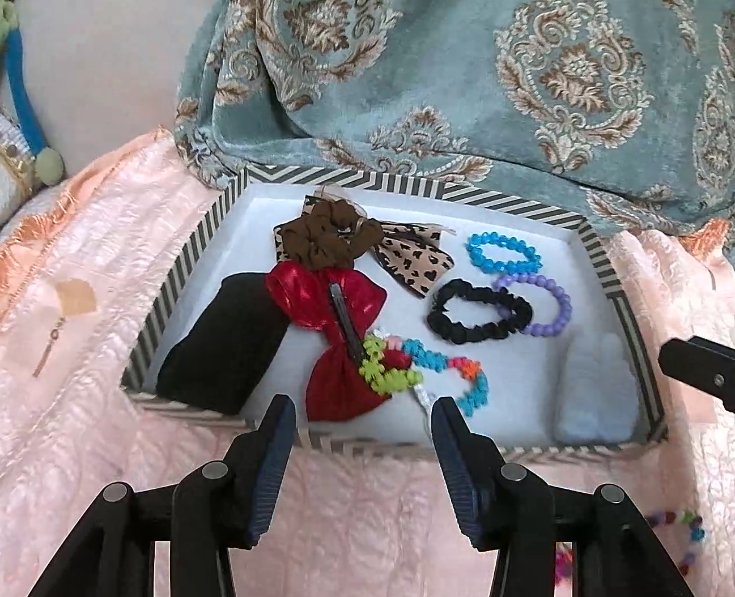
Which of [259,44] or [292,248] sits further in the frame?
[259,44]

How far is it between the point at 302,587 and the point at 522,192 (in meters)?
0.40

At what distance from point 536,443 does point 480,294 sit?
0.11 meters

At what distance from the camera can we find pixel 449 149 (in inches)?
13.85

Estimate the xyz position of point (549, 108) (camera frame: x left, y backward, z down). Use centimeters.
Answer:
(-20.9, -32.0, -22.2)

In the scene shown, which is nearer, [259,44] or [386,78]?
[259,44]

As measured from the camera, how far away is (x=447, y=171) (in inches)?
13.54

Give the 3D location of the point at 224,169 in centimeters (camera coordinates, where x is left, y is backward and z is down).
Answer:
(15.1, -33.3, -13.9)

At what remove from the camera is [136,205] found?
1.005 feet

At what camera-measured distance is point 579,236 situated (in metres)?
0.29

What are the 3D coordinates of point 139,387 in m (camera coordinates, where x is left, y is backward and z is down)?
(0.127, -0.160, 0.048)

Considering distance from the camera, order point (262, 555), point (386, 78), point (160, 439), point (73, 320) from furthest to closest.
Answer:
point (386, 78)
point (73, 320)
point (160, 439)
point (262, 555)

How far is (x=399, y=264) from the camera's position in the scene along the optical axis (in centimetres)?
25.8

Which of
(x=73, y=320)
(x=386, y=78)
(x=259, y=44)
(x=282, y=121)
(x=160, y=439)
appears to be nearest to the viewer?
(x=160, y=439)

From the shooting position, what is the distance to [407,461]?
0.560ft

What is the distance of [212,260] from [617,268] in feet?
1.23

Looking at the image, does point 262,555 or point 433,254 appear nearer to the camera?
point 262,555

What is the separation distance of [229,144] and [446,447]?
0.37 metres

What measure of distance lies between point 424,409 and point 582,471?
11.2cm

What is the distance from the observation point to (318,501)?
15.4cm

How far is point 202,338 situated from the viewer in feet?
0.53

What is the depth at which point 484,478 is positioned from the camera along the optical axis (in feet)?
0.24

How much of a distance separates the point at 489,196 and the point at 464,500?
0.901ft
